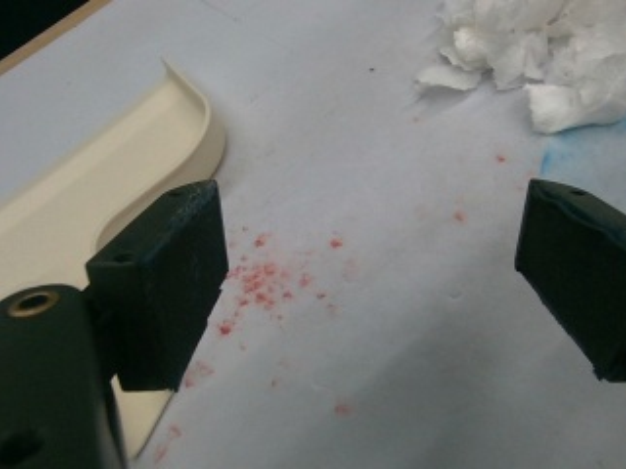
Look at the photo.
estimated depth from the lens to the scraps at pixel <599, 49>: 155 mm.
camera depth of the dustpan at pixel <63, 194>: 232 mm.
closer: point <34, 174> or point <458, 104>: Point <458, 104>.
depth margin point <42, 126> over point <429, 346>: 160 mm.
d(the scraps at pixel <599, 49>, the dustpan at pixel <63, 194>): 259 mm.
